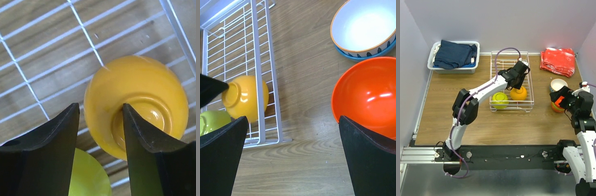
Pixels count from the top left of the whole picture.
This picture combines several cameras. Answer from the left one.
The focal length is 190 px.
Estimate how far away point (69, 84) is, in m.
0.257
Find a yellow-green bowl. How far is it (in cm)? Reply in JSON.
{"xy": [88, 178], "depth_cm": 19.4}
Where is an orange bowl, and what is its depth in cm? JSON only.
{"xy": [146, 92], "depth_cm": 15.6}
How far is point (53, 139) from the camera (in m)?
0.081
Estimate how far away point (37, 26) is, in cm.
24.5
